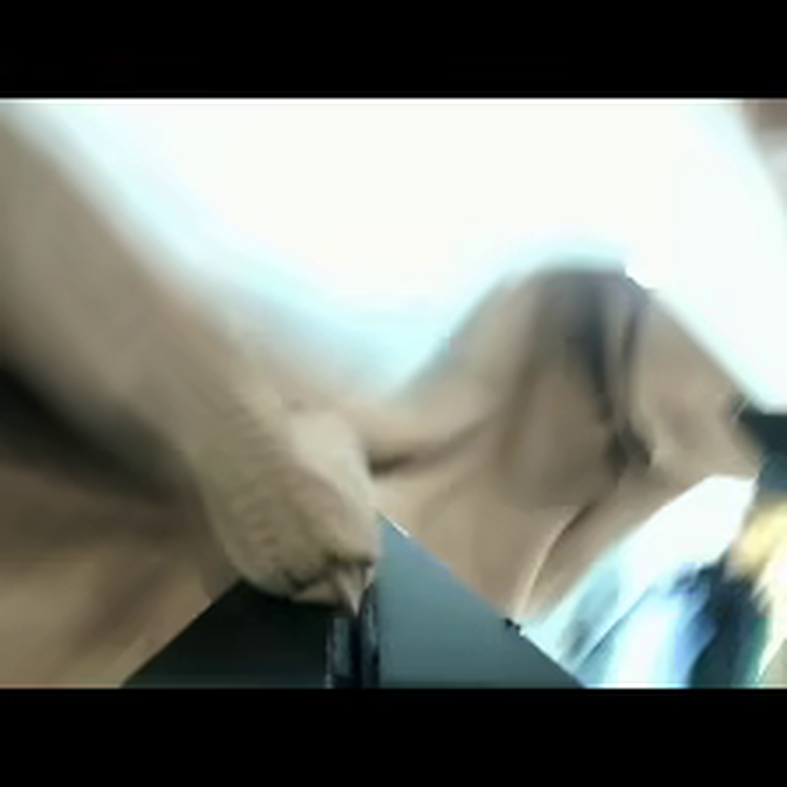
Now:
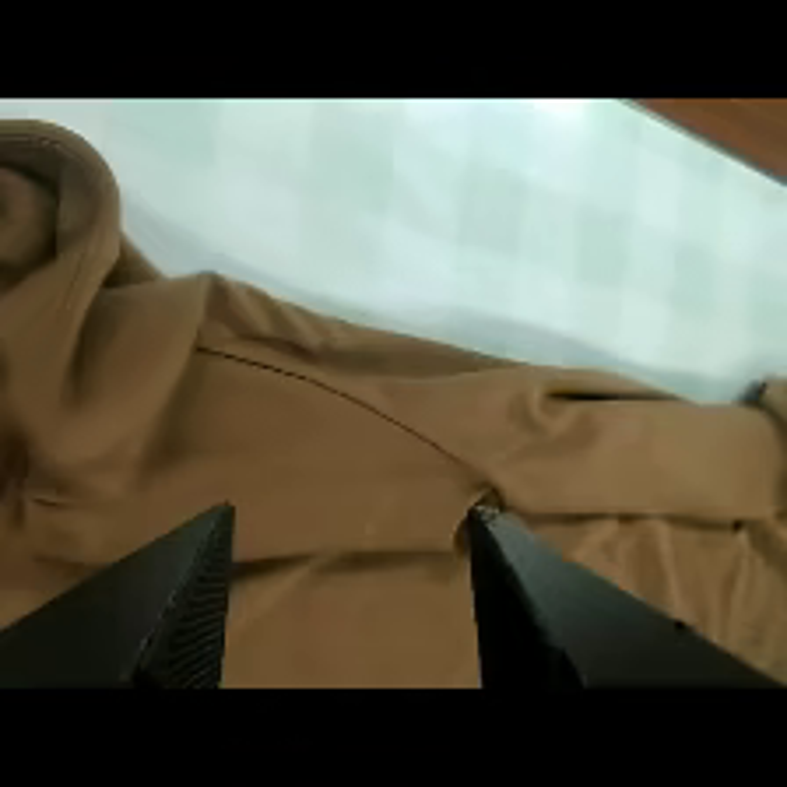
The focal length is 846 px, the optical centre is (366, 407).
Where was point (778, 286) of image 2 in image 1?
out of view
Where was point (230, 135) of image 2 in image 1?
out of view
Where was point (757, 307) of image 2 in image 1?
out of view
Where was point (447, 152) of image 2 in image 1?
out of view
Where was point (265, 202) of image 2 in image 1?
out of view
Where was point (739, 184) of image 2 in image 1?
out of view
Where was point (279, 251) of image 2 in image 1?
out of view
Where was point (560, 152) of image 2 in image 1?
out of view
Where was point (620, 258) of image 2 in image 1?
out of view
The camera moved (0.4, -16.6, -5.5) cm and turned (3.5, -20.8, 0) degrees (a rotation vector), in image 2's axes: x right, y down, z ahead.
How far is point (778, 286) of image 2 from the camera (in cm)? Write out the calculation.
In image 1: out of view, so can't triangulate
Depth by eye ~ 50.3 cm
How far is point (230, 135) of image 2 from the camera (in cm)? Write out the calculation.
In image 1: out of view, so can't triangulate
Depth by eye ~ 30.4 cm
